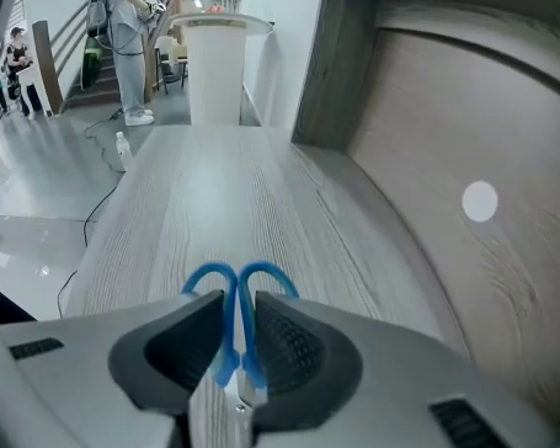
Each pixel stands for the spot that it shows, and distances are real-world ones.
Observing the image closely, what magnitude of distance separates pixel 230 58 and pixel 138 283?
954 mm

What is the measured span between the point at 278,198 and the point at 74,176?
4.056ft

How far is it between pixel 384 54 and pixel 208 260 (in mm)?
455

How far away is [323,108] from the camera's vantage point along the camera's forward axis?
34.9 cm

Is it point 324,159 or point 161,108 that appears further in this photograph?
point 161,108

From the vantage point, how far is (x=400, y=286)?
0.224 metres

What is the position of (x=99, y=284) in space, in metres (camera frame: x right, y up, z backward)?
(-0.176, -0.069, -0.131)

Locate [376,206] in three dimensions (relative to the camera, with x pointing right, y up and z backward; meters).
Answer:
(0.168, 0.028, -0.315)

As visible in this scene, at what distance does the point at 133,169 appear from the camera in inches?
9.34

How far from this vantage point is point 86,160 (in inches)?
29.01

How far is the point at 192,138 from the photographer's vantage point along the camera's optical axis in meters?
0.330

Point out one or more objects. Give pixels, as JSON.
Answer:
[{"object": "drawer", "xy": [492, 260]}]

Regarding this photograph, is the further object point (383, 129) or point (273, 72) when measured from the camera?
point (273, 72)

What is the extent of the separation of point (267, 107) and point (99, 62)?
1686 millimetres

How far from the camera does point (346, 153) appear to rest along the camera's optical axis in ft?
1.376

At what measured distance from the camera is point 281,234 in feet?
0.761

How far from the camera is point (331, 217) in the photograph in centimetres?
27.3

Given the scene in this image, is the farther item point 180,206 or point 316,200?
point 316,200
